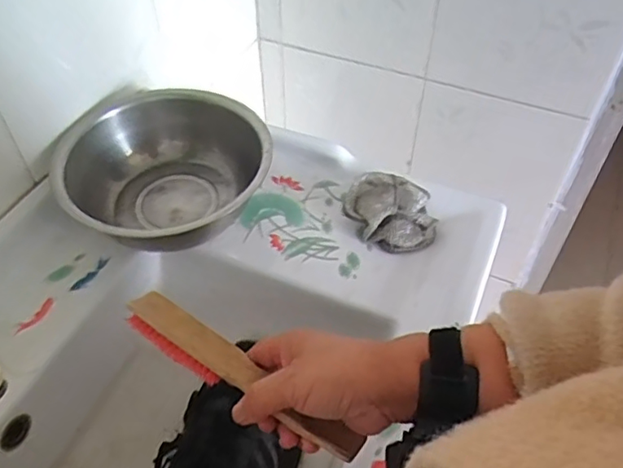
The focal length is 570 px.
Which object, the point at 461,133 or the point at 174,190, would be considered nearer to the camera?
the point at 174,190

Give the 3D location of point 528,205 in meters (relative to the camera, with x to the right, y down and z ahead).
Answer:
(0.402, -0.054, 1.060)

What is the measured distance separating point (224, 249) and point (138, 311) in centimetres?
16.9

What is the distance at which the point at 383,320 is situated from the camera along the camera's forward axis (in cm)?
55.5

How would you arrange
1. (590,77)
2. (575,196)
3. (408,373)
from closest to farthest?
(408,373), (590,77), (575,196)

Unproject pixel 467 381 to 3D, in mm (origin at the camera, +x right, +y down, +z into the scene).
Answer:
(95, 90, 349)

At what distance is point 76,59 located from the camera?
665 mm

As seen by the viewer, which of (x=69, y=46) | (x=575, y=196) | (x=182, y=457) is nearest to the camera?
(x=182, y=457)

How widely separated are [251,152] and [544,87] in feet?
1.454

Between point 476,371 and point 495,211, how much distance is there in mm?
313

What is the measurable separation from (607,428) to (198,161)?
54.6cm

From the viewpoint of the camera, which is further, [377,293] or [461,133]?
[461,133]

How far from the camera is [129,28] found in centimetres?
66.4

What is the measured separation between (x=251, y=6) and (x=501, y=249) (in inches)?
25.95

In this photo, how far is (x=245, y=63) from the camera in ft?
3.306

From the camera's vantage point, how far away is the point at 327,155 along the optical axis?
65.4cm

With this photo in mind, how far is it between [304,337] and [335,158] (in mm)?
295

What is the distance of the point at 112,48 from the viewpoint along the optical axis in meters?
0.665

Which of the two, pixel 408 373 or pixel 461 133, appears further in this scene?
pixel 461 133

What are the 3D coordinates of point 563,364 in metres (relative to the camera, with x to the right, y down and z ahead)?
(0.140, 0.072, 0.318)

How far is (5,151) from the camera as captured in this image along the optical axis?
540mm

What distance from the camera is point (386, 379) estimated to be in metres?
0.359

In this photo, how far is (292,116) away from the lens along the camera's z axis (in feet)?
3.448
